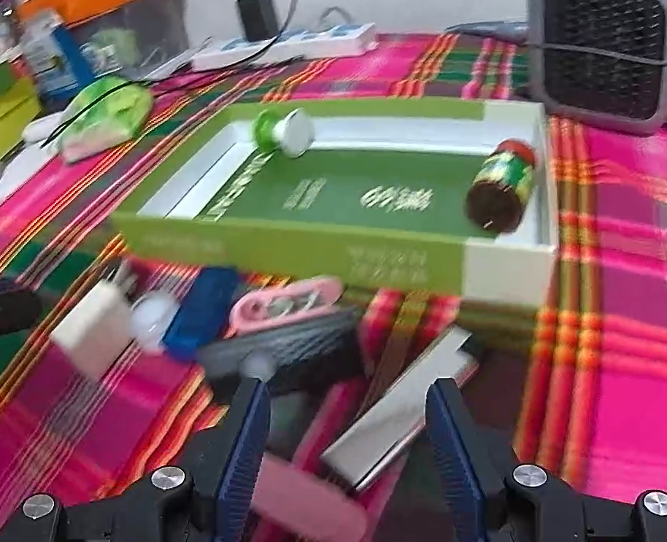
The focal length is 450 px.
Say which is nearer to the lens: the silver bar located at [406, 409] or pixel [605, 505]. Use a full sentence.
Looking at the silver bar located at [406, 409] and pixel [605, 505], what sits nearer the lens is pixel [605, 505].
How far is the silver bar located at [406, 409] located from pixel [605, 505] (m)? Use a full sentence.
The distance of the silver bar located at [406, 409] from pixel [605, 505] is about 0.09 m.
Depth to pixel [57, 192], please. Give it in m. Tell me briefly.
In camera coordinates, pixel [57, 192] has a depth of 0.38 m.
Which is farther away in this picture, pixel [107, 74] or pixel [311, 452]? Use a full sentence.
Of the pair pixel [107, 74] and pixel [311, 452], the one farther out is pixel [107, 74].
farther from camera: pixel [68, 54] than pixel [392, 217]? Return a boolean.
True
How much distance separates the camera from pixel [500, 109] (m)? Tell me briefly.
Pixel [500, 109] has a depth from the camera of 0.26 m.
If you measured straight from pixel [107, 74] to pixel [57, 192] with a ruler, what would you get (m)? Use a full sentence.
The actual distance between pixel [107, 74] and pixel [57, 192] is close to 0.39 m.
